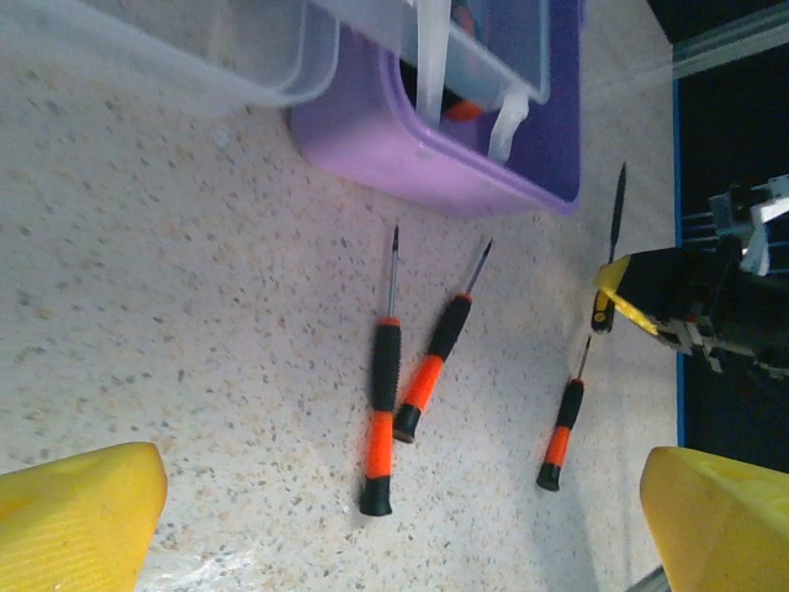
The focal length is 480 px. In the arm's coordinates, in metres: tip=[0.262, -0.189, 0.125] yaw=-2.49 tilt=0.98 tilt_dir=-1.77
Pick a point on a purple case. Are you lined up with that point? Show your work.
Purple case: pixel (360, 132)
Spot straight below the gripper: (166, 414)
Offset right in the image ~ 0.046 m
Offset up in the image ~ 0.105 m
Image right, in the arm's axes = (cos(yaw), sin(yaw)) = (cos(-2.49), sin(-2.49)) = (-0.795, -0.606)
Image up, in the arm's axes = (-sin(yaw), cos(yaw)) = (0.606, -0.795)
Move = offset right * image right + offset up * image up = 0.046 * (-0.795, -0.606) + 0.105 * (0.606, -0.795) = (0.027, -0.111) m
Goal = tip + move = (0.262, -0.189) + (0.027, -0.111) = (0.289, -0.300) m
Length of the move = sqrt(0.027**2 + (-0.111)**2) = 0.114 m
Lined up (within 0.02 m)? 0.114 >= 0.02, so no
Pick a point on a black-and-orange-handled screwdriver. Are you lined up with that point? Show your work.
Black-and-orange-handled screwdriver: pixel (573, 391)
Spot straight below the gripper: (166, 414)
Offset right in the image ~ 0.318 m
Offset up in the image ~ -0.011 m, after correcting for the viewing angle (in raw pixels, the point is above the landing spot)
Image right, in the arm's axes = (cos(yaw), sin(yaw)) = (cos(-2.49), sin(-2.49)) = (-0.795, -0.606)
Image up, in the arm's axes = (-sin(yaw), cos(yaw)) = (0.606, -0.795)
Move = offset right * image right + offset up * image up = 0.318 * (-0.795, -0.606) + (-0.011) * (0.606, -0.795) = (-0.259, -0.184) m
Goal = tip + move = (0.262, -0.189) + (-0.259, -0.184) = (0.003, -0.373) m
Length of the move = sqrt((-0.259)**2 + (-0.184)**2) = 0.318 m
Lined up (within 0.02 m)? 0.318 >= 0.02, so no
